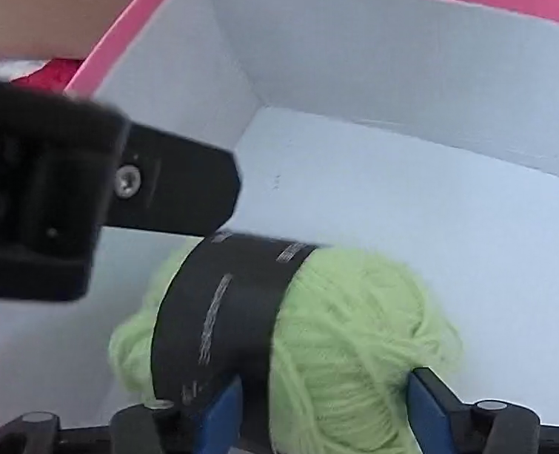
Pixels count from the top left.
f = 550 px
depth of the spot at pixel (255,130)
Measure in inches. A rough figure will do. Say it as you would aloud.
Eleven inches.
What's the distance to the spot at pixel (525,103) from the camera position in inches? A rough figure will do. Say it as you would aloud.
Eight inches.
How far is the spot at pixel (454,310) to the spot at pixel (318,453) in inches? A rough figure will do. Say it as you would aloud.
Four inches.
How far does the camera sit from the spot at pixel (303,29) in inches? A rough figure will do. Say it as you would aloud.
Nine inches.
